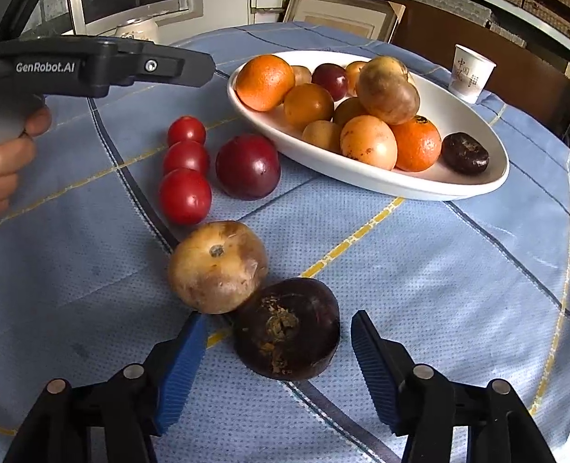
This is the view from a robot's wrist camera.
Of pixel 381,401 and pixel 169,317, nearest the camera position is pixel 381,401.
Of pixel 123,250 and pixel 465,204, nearest the camera position is pixel 123,250.
Of pixel 68,176 and pixel 382,144, nearest the camera position is pixel 382,144.
The picture puts pixel 515,282 at a depth of 15 cm.
The direct distance between pixel 381,401 and pixel 382,144 works out to 13 cm.
